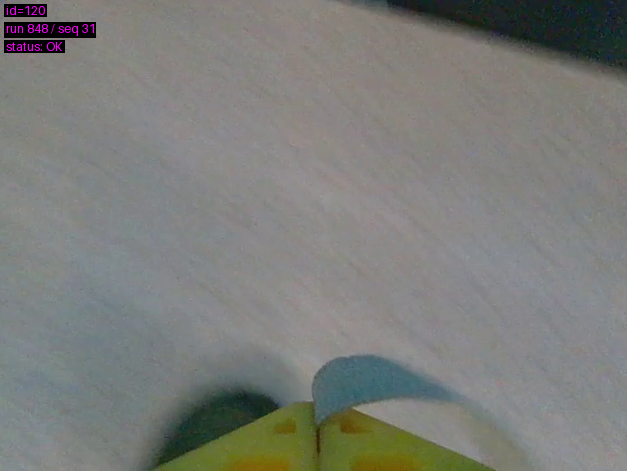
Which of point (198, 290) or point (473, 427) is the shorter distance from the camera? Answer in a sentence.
In the depth comparison of point (198, 290) and point (473, 427), the closer one is point (473, 427).
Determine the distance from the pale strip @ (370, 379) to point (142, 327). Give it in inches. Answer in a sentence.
The segment joining the pale strip @ (370, 379) and point (142, 327) has a length of 6.6 in.
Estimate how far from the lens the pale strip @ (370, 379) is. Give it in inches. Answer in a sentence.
In camera coordinates, the pale strip @ (370, 379) has a depth of 11.5 in.
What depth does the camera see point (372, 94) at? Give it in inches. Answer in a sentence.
Relative to the camera, point (372, 94) sits at a depth of 14.5 in.
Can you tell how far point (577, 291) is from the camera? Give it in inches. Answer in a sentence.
Along the camera's viewing axis, point (577, 291) is 11.6 in out.
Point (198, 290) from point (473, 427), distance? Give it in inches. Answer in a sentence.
The real-world distance between point (198, 290) and point (473, 427) is approximately 8.1 in.
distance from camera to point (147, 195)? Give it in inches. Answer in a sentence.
The photo places point (147, 195) at a depth of 14.5 in.
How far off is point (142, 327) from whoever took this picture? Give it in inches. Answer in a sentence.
Relative to the camera, point (142, 327) sits at a depth of 13.1 in.
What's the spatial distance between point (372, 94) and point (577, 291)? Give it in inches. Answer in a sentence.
Measured in 3D, the distance from point (372, 94) to point (577, 291) is 8.1 in.
